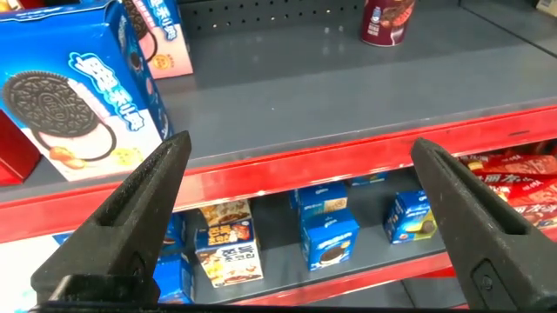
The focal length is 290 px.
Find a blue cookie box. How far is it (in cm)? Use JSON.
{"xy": [318, 194], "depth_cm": 56.6}
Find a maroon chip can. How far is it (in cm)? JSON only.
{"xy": [387, 13], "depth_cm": 37.5}
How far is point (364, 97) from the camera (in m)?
0.32
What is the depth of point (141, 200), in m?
0.09
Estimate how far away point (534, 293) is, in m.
0.06
